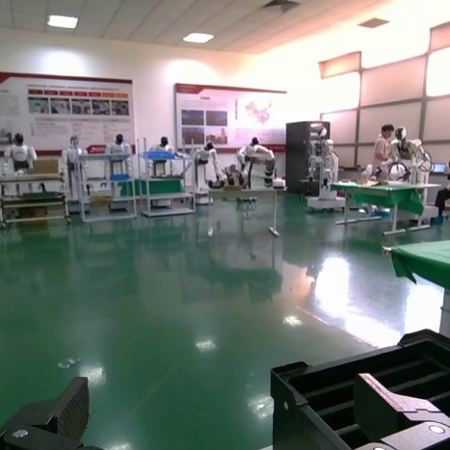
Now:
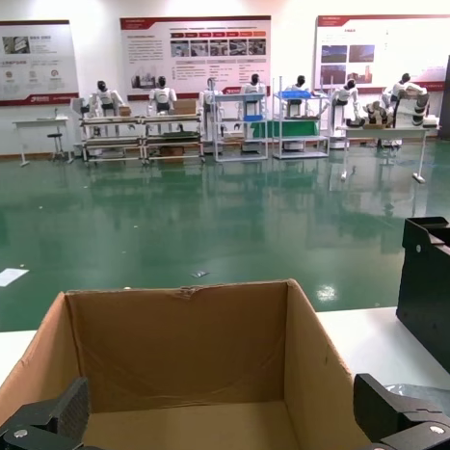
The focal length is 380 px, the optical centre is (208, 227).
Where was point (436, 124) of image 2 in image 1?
[283, 186]
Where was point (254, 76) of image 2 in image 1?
[119, 136]
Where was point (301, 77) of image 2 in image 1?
[164, 138]
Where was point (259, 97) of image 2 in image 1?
[125, 157]
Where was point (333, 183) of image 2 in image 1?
[201, 238]
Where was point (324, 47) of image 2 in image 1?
[183, 111]
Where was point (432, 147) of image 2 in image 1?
[281, 201]
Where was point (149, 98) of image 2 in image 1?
[5, 155]
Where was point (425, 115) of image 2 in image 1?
[274, 177]
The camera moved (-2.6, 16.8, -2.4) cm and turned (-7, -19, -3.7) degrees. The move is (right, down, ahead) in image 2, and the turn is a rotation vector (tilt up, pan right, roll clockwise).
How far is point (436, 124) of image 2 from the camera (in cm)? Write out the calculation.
Match in image 1: (283, 186)
Lens distortion: small
Without the rotation = (283, 186) rotated by (7, 19, 3.7) degrees = (437, 139)
Disparity in y = 139 − 124 = 15 px
Pixels from centre = 139 − 227 = -88 px
Depth = (focal length × move down − pixels from centre × move ahead) / disparity = (380 × 16.8 − (-88) × (-2.4)) / 15 = (6384 − 211.2) / 15 = 6172.8 / 15 = 411.5 cm
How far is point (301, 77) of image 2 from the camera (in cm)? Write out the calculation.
Match in image 1: (164, 138)
Lens distortion: small
Without the rotation = (164, 138) rotated by (7, 19, 3.7) degrees = (300, 86)
Disparity in y = 86 − 77 = 9 px, too small to triangulate
Depth by eye ≈ 623.9 cm
